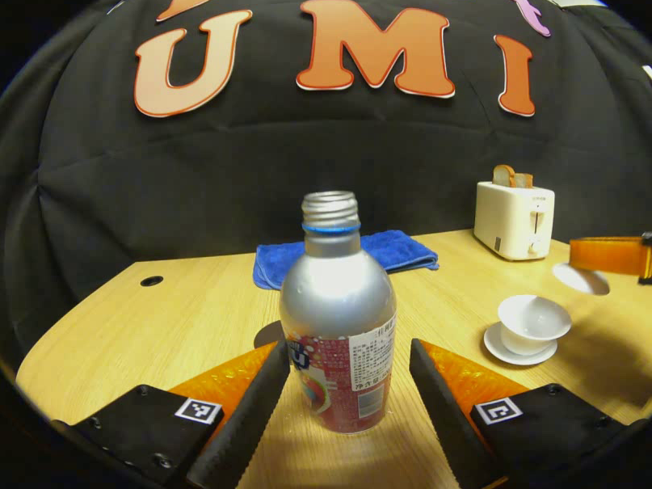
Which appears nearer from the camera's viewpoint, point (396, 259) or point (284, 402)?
point (284, 402)

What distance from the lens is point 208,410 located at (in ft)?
0.22

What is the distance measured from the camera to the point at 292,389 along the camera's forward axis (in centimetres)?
21.0

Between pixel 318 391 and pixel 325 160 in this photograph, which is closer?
pixel 318 391

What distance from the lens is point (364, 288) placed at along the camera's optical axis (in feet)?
0.38

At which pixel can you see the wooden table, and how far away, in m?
(154,319), 0.322 m

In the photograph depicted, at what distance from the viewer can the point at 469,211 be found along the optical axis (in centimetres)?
63.2

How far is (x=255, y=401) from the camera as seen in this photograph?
0.09 m

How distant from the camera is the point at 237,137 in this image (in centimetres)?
47.3

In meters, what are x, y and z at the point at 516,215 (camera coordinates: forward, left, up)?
(0.427, -0.393, 0.065)

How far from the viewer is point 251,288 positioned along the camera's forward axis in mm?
415

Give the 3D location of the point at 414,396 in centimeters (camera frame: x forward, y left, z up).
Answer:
(18.5, -7.6, -15.7)

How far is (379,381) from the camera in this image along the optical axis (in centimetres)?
13.4

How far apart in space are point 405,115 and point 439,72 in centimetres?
16.8

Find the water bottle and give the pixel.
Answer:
[338, 319]

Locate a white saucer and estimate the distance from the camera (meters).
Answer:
[509,356], 0.192 meters

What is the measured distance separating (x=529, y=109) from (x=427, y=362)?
0.86 meters

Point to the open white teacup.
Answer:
[532, 319]

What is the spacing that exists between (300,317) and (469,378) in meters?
0.09

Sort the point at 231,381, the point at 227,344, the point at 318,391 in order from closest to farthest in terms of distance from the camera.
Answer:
the point at 231,381 < the point at 318,391 < the point at 227,344

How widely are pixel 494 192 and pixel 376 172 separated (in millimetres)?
282
